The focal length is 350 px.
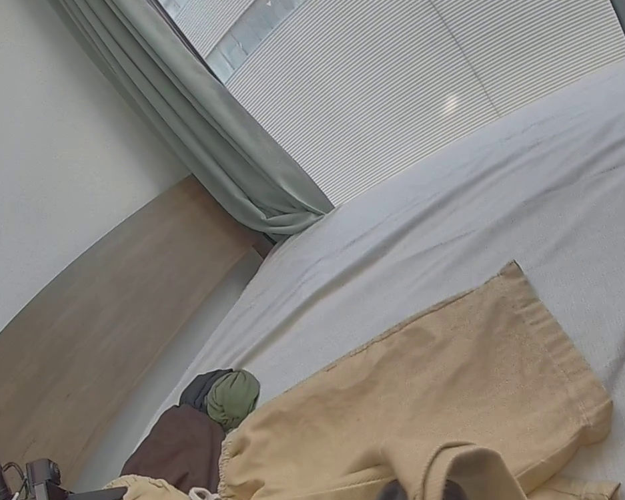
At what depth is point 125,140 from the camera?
4.583 ft

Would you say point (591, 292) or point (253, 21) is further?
point (253, 21)

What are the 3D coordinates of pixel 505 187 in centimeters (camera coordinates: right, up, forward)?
(31.3, 11.2, 51.4)

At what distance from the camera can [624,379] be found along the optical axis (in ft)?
0.520

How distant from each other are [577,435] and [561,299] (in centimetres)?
14.7

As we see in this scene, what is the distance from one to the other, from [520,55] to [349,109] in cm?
62.3

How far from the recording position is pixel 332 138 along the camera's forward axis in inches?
52.68

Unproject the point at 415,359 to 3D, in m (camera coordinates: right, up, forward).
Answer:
(0.104, -0.114, 0.338)

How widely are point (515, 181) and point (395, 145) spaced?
2.582 ft

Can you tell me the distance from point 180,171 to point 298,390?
1289 mm

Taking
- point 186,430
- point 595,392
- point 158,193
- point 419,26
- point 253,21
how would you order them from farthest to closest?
point 158,193
point 253,21
point 419,26
point 186,430
point 595,392

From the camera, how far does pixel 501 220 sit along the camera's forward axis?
0.441 m

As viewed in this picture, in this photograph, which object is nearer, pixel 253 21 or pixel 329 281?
pixel 329 281

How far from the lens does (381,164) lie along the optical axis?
51.62 inches

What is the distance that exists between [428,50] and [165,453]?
1.285 metres

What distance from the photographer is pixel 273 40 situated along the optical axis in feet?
4.071

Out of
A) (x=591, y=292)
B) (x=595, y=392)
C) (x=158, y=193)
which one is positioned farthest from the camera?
(x=158, y=193)

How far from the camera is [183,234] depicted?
134.0 cm

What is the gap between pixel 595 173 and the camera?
0.363 meters

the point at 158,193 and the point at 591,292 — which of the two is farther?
the point at 158,193

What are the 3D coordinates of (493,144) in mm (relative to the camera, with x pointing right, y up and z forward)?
(423, 270, 753)

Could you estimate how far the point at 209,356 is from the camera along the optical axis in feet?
3.135

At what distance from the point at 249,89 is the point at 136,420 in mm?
1219
